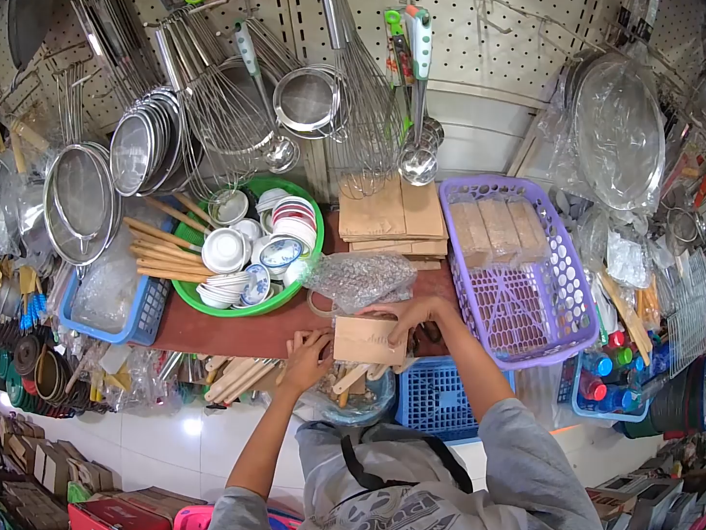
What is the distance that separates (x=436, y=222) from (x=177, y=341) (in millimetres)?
642

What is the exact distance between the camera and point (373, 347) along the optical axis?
0.52 meters

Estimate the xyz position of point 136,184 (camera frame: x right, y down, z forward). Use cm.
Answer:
(-31.7, -12.3, 34.3)

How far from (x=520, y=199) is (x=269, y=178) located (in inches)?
25.32

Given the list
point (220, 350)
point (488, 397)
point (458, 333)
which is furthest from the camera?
point (220, 350)

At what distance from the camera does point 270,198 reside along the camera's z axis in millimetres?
603

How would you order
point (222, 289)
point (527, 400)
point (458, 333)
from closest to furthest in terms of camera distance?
point (458, 333), point (222, 289), point (527, 400)

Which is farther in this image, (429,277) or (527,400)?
(527,400)

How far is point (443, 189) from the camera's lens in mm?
647

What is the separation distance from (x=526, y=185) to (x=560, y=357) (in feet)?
1.53

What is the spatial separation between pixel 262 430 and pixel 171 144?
1.564 ft

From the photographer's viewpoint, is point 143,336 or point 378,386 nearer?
point 143,336

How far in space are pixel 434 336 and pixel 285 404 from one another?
0.34 meters

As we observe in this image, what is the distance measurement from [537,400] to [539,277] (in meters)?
0.53

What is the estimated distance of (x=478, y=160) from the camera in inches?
27.19

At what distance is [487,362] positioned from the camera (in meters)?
0.41

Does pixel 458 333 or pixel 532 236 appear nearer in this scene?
pixel 458 333

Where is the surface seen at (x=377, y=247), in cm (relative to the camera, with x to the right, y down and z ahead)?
(5.0, -3.6, 61.0)

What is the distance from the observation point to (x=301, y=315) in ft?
2.13

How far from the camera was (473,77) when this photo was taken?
0.44m

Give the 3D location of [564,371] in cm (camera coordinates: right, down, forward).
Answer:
(69.8, 33.8, 74.9)

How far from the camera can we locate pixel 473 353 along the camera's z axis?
0.42 meters

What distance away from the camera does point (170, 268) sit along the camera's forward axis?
52.3cm
